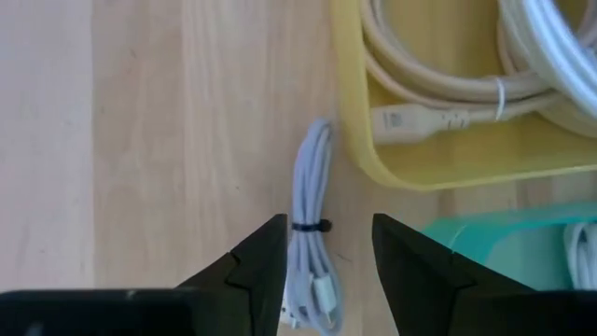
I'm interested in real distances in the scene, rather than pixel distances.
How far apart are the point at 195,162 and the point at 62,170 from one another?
0.067m

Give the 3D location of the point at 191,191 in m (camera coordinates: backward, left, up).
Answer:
(-0.158, 0.057, -0.011)

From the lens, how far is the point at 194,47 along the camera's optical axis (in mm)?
160

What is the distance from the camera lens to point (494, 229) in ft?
0.540

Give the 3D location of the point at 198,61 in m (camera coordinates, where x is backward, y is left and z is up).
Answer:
(-0.160, 0.055, 0.059)

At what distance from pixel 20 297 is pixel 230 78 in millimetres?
141

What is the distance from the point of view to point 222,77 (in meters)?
0.161

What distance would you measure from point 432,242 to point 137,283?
5.74 inches

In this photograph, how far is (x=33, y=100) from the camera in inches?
6.03

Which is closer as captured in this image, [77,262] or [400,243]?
[400,243]

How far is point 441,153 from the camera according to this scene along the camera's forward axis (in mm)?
166

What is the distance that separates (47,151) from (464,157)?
0.221m

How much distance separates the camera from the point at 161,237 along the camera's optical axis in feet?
0.512

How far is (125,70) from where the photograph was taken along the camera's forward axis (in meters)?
0.157

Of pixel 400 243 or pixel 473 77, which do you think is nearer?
pixel 400 243

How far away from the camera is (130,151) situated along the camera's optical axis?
156 millimetres

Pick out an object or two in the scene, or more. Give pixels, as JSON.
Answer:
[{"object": "small bundled white USB cable", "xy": [312, 237]}]
